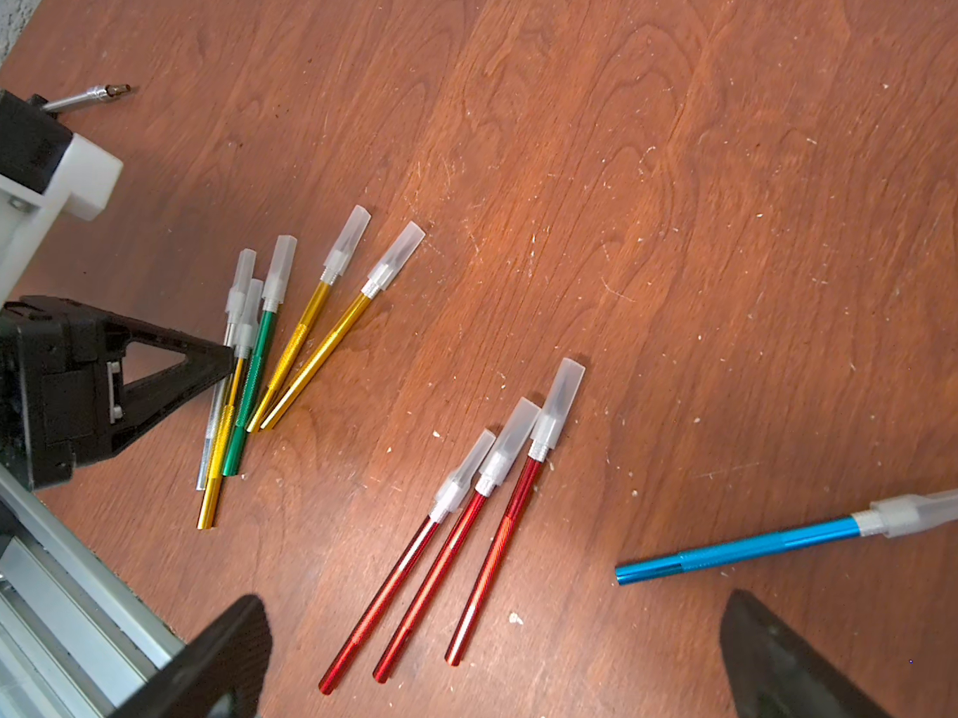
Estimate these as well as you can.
How far does the TCP still need to travel forward to reach the level of the blue knife at x=743, y=548? I need it in cm. Leave out the unit.
=> 7.5
My fingers vs the blue knife at x=743, y=548: how far apart, left to right? I need it in cm. Leave out the unit. Count right as positive.
=> 9.8
